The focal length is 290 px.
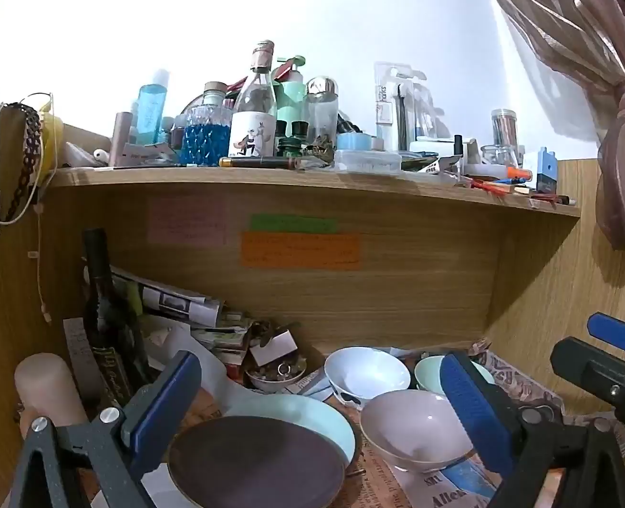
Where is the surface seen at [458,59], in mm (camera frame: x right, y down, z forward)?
(312, -431, 477)

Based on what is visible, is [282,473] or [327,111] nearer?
[282,473]

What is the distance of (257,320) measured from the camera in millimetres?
514

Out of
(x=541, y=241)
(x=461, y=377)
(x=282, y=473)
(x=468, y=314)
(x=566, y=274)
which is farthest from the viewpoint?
(x=468, y=314)

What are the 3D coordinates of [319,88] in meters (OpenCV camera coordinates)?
(0.009, -0.227, 0.357)

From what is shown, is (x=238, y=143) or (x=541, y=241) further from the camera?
(x=541, y=241)

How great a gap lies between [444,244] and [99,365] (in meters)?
0.588

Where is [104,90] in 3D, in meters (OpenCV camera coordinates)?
(-0.422, -0.336, 0.411)

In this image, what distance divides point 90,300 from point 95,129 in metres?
0.379

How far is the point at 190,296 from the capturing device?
362 millimetres

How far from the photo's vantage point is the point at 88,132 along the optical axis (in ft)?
1.072

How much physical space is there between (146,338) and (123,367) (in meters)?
0.062

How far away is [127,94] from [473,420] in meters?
0.650

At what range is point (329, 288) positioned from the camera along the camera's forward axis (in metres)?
0.519

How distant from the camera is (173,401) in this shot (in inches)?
3.12

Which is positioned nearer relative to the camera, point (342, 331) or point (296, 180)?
point (296, 180)

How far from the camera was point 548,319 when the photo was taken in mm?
377

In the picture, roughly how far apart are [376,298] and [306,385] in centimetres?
20.4

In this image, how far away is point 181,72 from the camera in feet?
1.412

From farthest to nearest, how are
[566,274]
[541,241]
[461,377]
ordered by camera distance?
[541,241] > [566,274] > [461,377]

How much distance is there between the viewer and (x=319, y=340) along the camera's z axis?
20.98 inches

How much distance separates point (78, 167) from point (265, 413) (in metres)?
0.413

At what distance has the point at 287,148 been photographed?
1.031 feet
